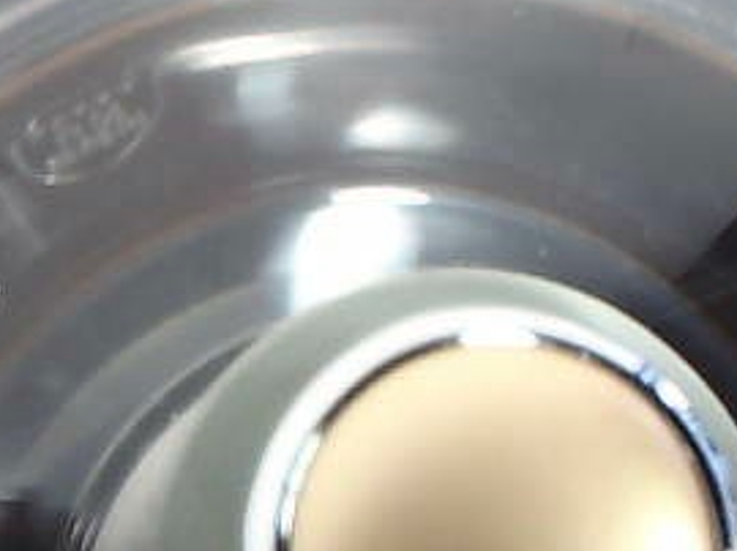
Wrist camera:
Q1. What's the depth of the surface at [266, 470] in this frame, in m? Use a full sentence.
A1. The surface at [266, 470] is at a depth of 0.118 m.

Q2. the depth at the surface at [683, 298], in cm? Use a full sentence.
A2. From the lens, the surface at [683, 298] is about 22.3 cm away.

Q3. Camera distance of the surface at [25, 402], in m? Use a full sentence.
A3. The surface at [25, 402] has a depth from the camera of 0.209 m.

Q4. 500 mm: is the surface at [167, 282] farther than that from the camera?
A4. nope

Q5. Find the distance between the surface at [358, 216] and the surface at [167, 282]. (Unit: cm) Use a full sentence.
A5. Going straight from the surface at [358, 216] to the surface at [167, 282] covers 3.5 cm.

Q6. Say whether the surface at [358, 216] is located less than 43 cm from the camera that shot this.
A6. yep

